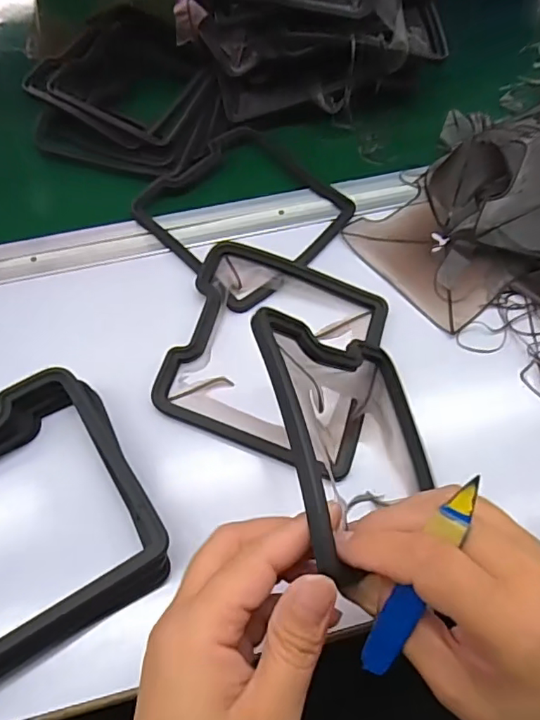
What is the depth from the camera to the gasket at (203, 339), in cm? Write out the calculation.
Edge pixels: (165, 356), (359, 433)
Real size across the line of sight ~ 15.2 cm
Size in the image = sqrt((359 - 165)**2 + (433 - 356)**2) = 209 px
Focal length ~ 540 px
Distance from the camera = focal length * real size / size in the image = 540 * 15.2 / 209 = 39.3 cm
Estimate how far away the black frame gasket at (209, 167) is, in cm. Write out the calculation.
Edge pixels: (191, 165), (307, 265)
Real size across the line of sight ~ 13.1 cm
Size in the image = sqrt((307 - 191)**2 + (265 - 165)**2) = 153 px
Distance from the camera = focal length * real size / size in the image = 540 * 13.1 / 153 = 46.2 cm
